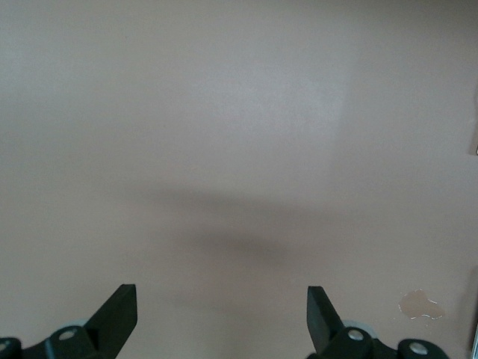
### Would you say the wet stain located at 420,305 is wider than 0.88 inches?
yes

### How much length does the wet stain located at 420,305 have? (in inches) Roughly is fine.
about 3 inches

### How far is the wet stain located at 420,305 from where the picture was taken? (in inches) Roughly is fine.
about 22 inches

